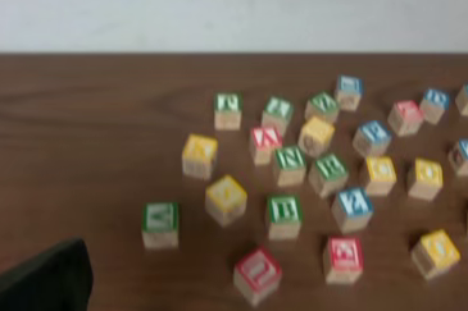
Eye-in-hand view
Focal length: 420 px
1. If a cover slid in from the right edge of the image, would the yellow cube @ (200, 146) be hidden before or after the bare-wood cube @ (405, 119)?
After.
2. Asked which side of the bare-wood cube @ (405, 119) the yellow cube @ (200, 146) is on, which answer would be a lie, right or left?
Right.
